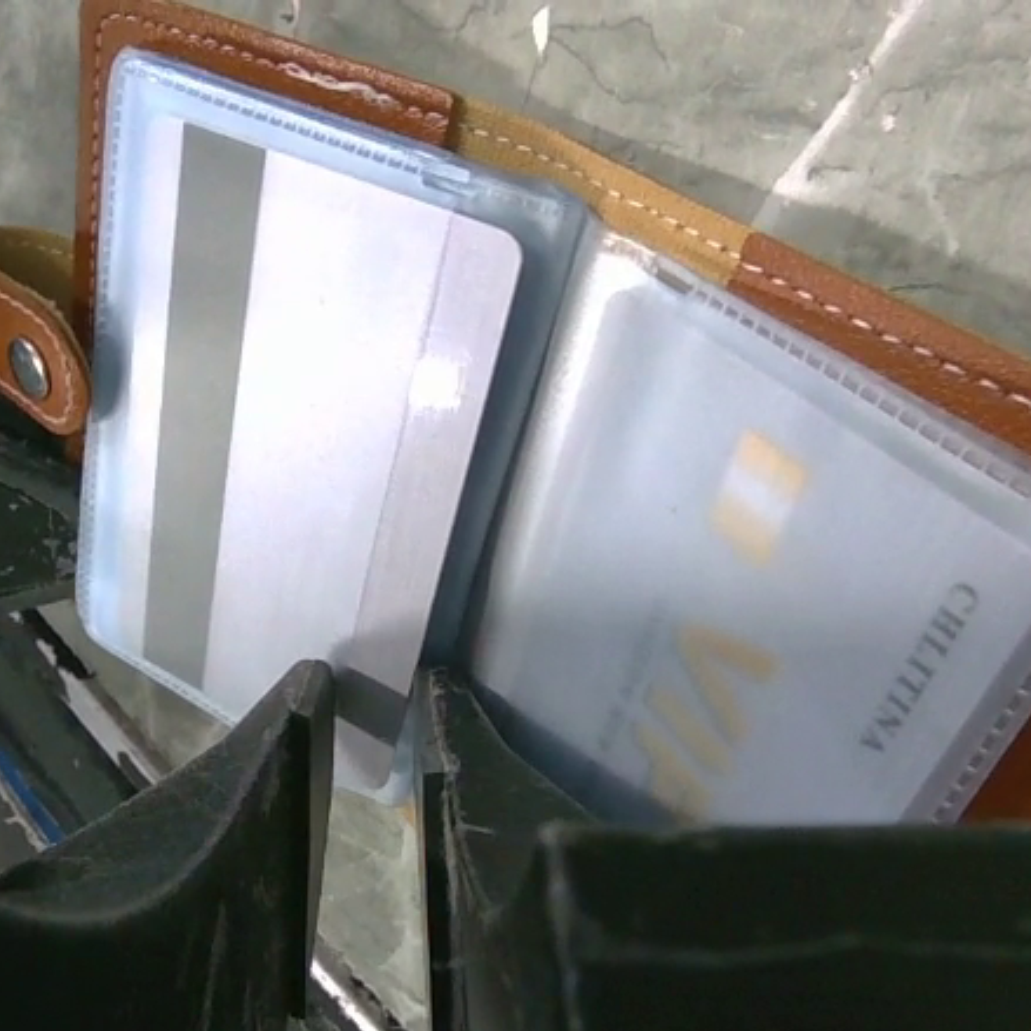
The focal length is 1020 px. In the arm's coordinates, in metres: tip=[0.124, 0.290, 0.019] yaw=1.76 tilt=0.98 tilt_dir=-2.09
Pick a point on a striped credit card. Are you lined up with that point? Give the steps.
Striped credit card: at (304, 449)
Going straight down, the gripper lands at: (374, 686)
Offset right in the picture ~ -0.003 m
Offset up in the picture ~ 0.035 m
Picture right, in the arm's axes = (cos(yaw), sin(yaw)) = (cos(1.76), sin(1.76)) = (-0.188, 0.982)
Picture up, in the arm's axes = (-sin(yaw), cos(yaw)) = (-0.982, -0.188)
Move = offset right * picture right + offset up * picture up = -0.003 * (-0.188, 0.982) + 0.035 * (-0.982, -0.188) = (-0.034, -0.010) m
Target = tip + move = (0.124, 0.290) + (-0.034, -0.010) = (0.090, 0.280) m
Length of the move = sqrt((-0.034)**2 + (-0.010)**2) = 0.035 m
Lined up (within 0.02 m)? 0.035 >= 0.02, so no
